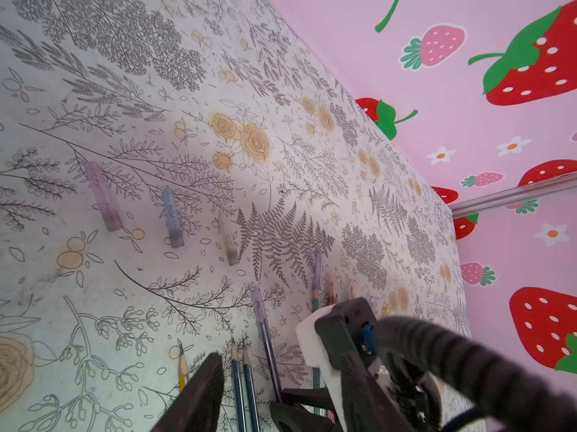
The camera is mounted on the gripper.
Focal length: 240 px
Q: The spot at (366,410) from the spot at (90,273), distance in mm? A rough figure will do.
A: Approx. 180 millimeters.
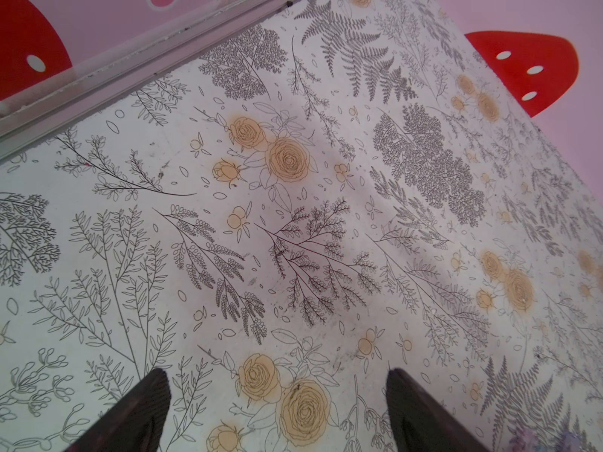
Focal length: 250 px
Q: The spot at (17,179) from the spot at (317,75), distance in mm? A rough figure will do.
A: Approx. 253 millimeters.
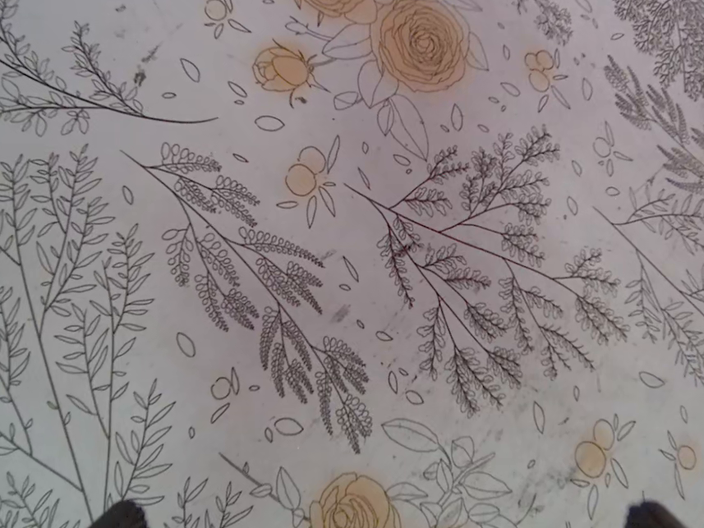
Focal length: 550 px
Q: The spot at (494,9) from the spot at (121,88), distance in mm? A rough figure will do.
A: Approx. 147 millimeters.
